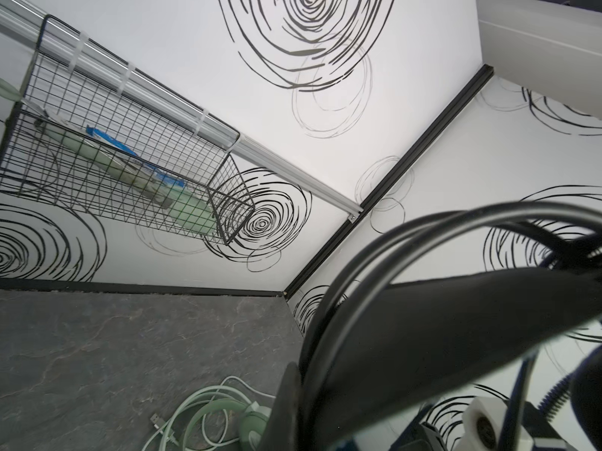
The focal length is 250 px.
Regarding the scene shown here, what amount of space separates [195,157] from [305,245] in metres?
0.495

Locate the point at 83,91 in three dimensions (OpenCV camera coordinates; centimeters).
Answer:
(-29.1, -16.8, 34.8)

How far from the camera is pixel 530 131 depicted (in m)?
0.627

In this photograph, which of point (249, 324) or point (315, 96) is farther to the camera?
point (249, 324)

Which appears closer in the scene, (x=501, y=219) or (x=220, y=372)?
(x=501, y=219)

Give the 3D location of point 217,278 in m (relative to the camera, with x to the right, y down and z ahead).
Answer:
(-0.253, 0.151, 0.770)

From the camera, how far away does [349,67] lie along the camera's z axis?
0.525 meters

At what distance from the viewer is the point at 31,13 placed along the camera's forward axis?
11.20 inches

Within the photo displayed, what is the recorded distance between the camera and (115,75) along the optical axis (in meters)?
0.345

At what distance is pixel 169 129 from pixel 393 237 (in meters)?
0.447

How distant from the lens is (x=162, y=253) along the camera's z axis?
627mm

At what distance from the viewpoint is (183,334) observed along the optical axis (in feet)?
1.957

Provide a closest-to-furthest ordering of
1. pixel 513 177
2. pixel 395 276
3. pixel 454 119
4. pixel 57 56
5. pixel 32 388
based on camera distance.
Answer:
pixel 395 276 < pixel 57 56 < pixel 32 388 < pixel 513 177 < pixel 454 119

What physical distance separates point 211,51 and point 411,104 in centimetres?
51.4

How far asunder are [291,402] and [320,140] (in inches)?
23.52

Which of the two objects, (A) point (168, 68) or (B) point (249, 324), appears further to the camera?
(B) point (249, 324)

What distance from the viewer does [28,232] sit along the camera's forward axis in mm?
463

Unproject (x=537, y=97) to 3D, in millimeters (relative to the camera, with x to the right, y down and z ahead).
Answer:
(608, -309, 634)

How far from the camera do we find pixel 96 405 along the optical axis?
416mm

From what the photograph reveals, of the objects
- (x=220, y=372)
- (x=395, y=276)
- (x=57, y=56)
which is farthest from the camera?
(x=220, y=372)

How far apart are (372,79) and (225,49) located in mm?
325

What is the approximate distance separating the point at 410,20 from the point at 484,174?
1.351ft

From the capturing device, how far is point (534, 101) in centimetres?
63.6
